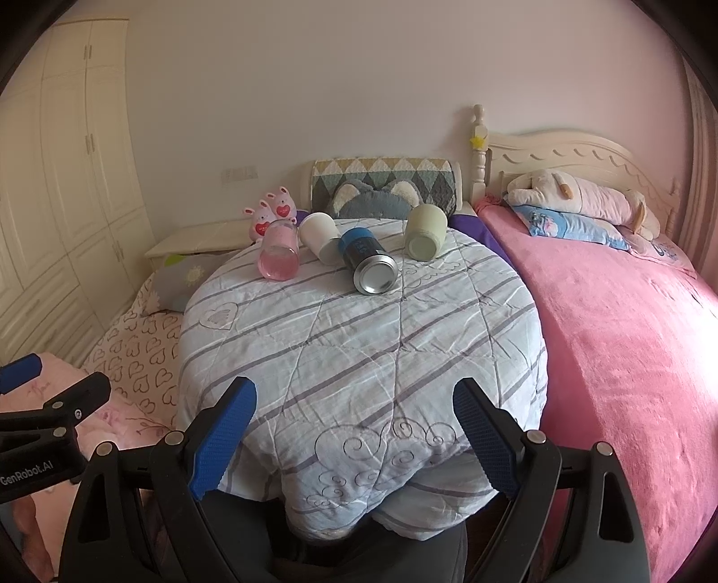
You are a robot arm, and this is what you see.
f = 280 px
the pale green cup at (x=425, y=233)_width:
7.0 centimetres
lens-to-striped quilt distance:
22.5 centimetres
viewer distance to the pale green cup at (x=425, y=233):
43.0 centimetres
